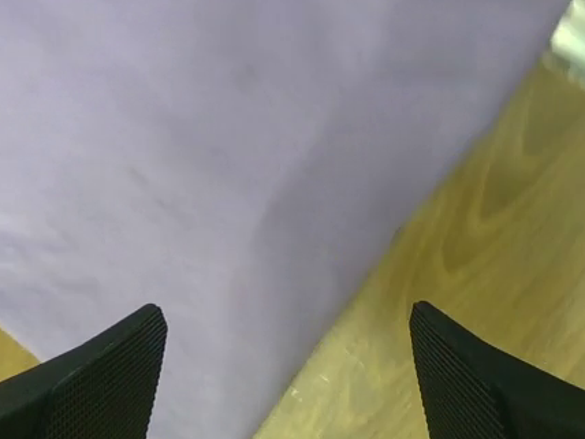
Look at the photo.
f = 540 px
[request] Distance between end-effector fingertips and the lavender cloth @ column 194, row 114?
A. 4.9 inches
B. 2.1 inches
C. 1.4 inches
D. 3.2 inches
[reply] A. 4.9 inches
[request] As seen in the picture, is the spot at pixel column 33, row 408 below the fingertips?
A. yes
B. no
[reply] A. yes
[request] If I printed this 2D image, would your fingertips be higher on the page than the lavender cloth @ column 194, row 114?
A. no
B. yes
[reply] A. no
